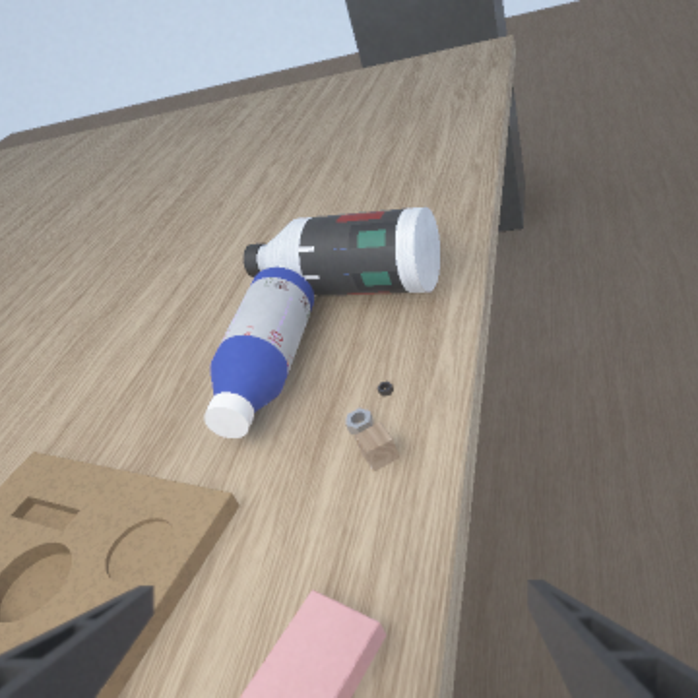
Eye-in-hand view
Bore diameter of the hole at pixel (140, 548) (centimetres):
4
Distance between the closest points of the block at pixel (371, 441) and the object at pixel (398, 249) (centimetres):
14
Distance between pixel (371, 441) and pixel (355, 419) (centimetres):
4
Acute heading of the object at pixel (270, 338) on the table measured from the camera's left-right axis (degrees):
80
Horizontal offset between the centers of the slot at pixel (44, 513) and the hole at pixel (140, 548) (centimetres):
9
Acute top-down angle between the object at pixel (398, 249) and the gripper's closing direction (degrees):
19
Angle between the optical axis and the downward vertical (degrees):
54
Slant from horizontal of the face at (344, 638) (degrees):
0
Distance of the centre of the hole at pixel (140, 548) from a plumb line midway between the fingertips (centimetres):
21
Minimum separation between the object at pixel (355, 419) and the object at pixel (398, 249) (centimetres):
12
